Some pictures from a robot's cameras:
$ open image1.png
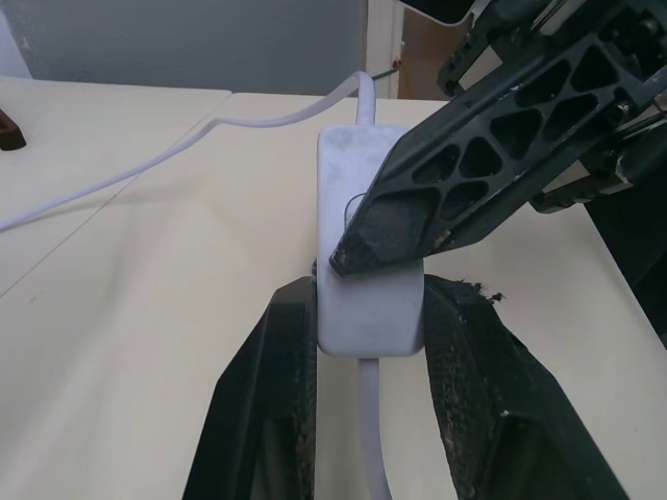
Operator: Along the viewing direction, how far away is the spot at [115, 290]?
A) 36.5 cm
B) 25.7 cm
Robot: B) 25.7 cm
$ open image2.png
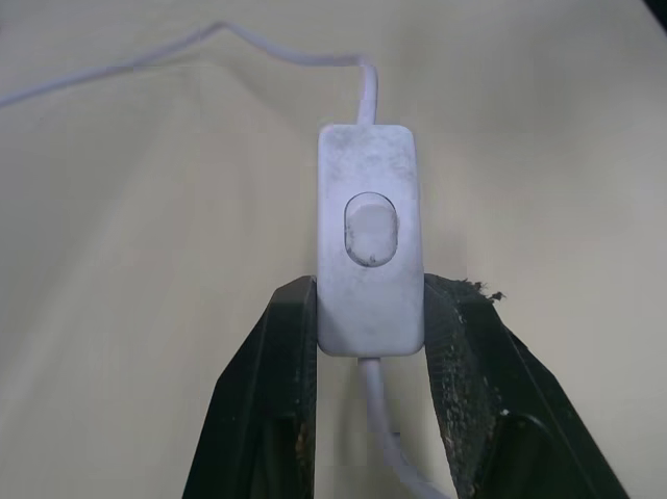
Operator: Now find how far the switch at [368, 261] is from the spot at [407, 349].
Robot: 2.1 cm
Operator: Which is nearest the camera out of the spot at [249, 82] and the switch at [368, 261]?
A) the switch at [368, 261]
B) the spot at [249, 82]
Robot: A) the switch at [368, 261]
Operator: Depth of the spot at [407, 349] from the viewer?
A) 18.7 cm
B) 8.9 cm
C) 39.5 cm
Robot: B) 8.9 cm
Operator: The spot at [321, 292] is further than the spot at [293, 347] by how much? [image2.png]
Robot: 2.1 cm
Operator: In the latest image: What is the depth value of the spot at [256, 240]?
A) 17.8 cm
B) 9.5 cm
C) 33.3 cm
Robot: A) 17.8 cm
